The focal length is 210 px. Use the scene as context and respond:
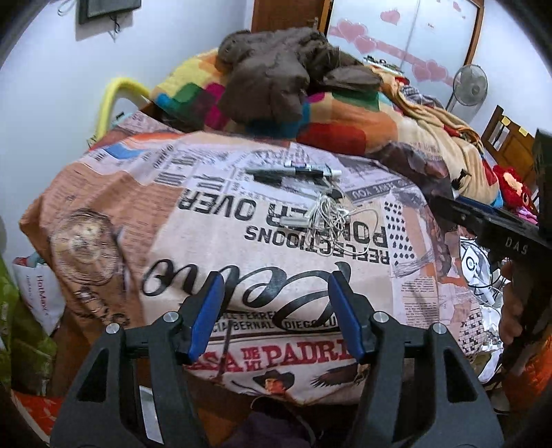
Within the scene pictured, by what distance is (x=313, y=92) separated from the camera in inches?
19.37

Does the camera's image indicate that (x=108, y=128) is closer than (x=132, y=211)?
No

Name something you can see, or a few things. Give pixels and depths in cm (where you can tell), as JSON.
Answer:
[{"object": "newspaper-print pillow", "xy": [262, 241], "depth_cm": 27.6}, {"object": "fan", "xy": [469, 86]}, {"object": "black pen", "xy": [276, 177], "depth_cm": 35.2}]

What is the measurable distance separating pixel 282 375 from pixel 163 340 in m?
0.245

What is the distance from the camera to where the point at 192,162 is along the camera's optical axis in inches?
14.45

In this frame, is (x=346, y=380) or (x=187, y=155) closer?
(x=346, y=380)

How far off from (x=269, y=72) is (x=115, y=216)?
391 mm

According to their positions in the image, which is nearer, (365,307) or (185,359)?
(185,359)

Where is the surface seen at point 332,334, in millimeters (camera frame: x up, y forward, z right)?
(-139, 229, 68)

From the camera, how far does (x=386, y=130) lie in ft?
1.489

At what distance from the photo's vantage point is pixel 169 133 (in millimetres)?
437

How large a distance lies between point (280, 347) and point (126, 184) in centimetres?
36.0

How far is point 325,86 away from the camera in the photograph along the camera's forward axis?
18.54 inches

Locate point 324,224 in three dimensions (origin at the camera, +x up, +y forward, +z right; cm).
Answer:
(-0.3, 30.4, 6.9)

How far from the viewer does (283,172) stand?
35.4 centimetres

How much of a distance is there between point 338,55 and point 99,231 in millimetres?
694

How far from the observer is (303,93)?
0.451 meters

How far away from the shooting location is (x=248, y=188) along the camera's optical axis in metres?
0.332
